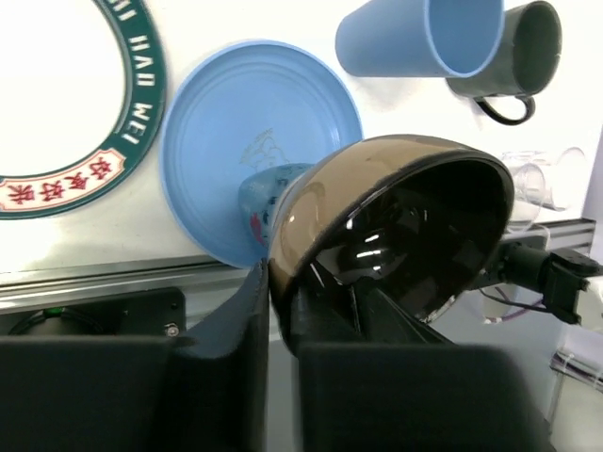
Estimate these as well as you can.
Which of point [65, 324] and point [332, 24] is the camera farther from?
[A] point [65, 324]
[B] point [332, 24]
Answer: B
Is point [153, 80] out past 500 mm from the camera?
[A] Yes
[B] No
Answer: B
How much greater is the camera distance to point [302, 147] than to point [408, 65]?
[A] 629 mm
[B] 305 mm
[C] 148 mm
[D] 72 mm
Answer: D
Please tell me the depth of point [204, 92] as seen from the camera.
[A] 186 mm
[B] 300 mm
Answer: B
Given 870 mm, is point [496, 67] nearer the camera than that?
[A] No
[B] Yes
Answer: B
